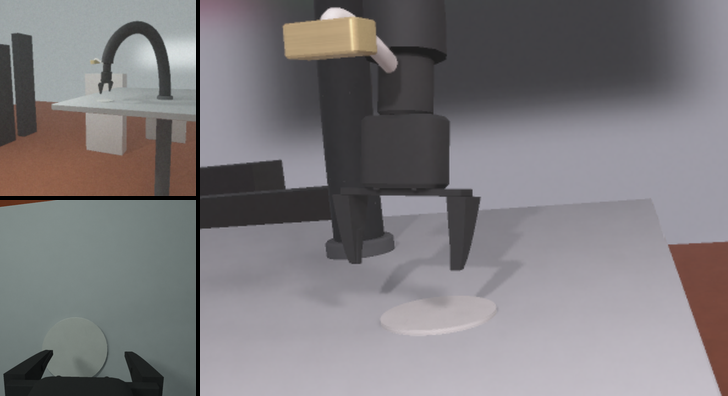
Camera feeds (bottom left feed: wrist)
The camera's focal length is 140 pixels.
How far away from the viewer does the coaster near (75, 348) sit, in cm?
I'd estimate 20.0 cm.
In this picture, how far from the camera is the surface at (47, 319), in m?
Approximately 0.201 m.
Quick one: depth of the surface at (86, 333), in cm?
The camera is 20.1 cm from the surface at (86, 333).
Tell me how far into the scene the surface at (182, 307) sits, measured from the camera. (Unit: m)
I'd say 0.213 m.
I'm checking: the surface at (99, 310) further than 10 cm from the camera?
Yep
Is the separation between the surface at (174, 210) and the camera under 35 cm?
Yep
